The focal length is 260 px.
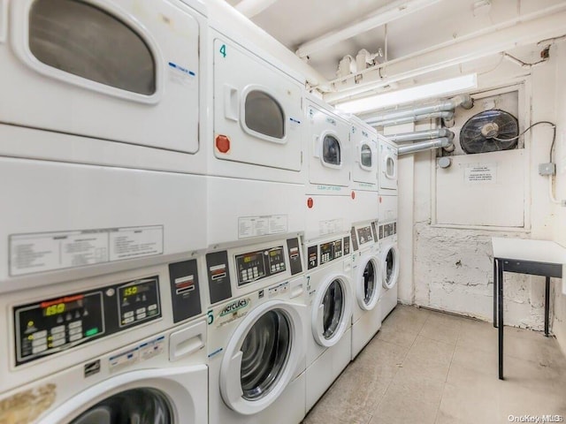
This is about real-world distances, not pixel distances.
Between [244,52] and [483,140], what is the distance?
312 centimetres

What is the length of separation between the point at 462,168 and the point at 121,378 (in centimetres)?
382

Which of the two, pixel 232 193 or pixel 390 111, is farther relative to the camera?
pixel 390 111

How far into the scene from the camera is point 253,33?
2.15m

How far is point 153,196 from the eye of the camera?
84 cm

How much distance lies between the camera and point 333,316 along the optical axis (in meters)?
2.15

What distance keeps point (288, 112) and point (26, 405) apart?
144 cm

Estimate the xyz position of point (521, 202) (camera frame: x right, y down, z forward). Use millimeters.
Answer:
(2678, -104, 2955)

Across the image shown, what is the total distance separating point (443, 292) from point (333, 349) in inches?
86.7

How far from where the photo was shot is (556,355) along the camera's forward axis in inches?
95.0

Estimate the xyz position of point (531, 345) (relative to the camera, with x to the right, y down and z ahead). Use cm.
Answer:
(245, 132, 260)

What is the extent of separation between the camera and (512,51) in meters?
2.71

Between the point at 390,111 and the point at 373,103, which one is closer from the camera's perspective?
the point at 373,103

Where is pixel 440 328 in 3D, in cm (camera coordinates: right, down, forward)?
(180, 133, 300)

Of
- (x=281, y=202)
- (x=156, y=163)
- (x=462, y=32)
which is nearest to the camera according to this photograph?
(x=156, y=163)

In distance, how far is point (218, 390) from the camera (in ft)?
3.53

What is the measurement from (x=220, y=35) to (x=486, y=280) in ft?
12.3

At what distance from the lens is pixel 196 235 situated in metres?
0.98

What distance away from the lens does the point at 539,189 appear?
9.22 ft

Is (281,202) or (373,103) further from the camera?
(373,103)

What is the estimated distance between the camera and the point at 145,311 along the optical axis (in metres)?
0.84

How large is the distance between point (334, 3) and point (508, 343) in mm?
3597

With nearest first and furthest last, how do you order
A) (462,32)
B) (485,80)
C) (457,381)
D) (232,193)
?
1. (232,193)
2. (457,381)
3. (462,32)
4. (485,80)
